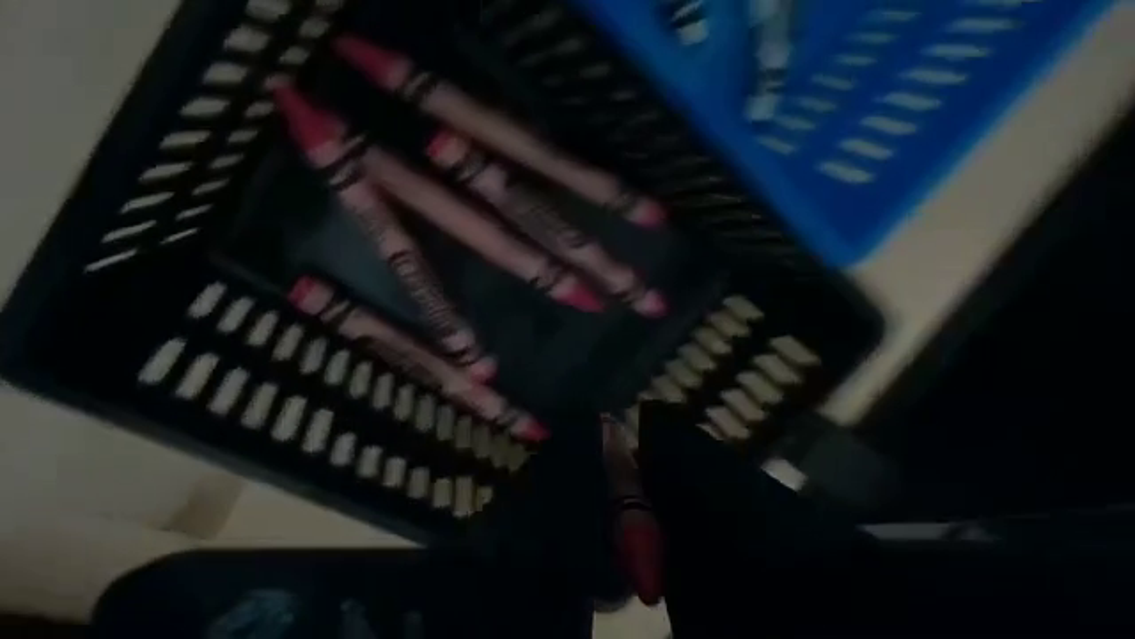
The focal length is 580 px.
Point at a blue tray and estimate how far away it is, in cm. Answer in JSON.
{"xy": [912, 71], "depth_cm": 13.8}
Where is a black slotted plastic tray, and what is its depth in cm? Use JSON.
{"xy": [199, 205], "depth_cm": 12.3}
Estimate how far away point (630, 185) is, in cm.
16.2
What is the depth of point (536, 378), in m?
0.184
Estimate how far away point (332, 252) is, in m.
0.150
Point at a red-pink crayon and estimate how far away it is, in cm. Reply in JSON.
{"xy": [387, 68], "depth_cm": 13.1}
